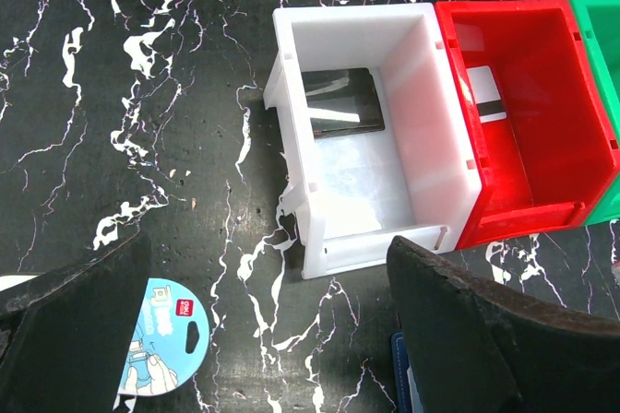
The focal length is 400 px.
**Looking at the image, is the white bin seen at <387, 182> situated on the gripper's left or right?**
Right

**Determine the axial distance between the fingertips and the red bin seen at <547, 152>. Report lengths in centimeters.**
16.1 centimeters

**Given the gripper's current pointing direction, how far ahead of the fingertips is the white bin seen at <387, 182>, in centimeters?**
14.2 centimeters

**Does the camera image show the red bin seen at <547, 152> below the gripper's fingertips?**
No

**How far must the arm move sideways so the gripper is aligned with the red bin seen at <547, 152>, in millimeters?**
Right 236 millimeters

